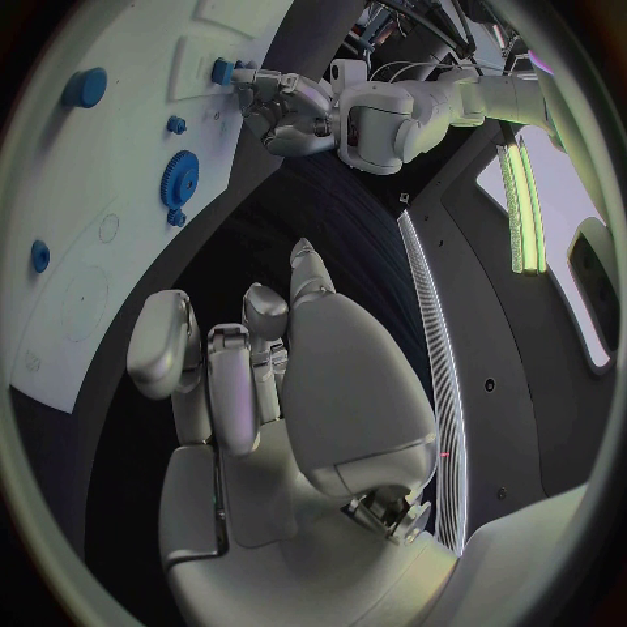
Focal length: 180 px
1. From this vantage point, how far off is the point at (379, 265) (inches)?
~60.3 inches
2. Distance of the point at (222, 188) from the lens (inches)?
~11.8 inches
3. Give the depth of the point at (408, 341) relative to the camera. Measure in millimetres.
~1390 millimetres
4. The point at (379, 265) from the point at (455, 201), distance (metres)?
~1.764 metres
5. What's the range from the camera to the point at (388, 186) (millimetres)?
~2454 millimetres
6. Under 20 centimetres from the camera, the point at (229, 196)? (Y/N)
N
